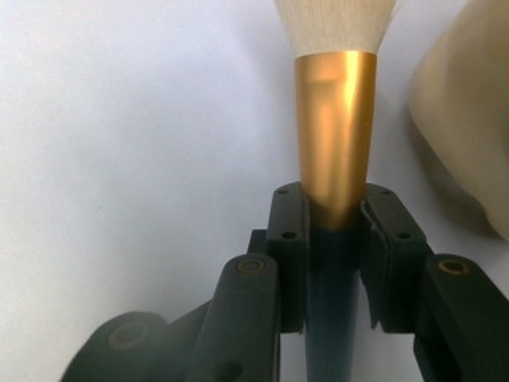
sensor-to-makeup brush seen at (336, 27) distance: 7.1 centimetres.
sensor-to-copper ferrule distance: 7.4 centimetres.
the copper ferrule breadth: 1.7 centimetres.
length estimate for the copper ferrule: 4.1 centimetres.
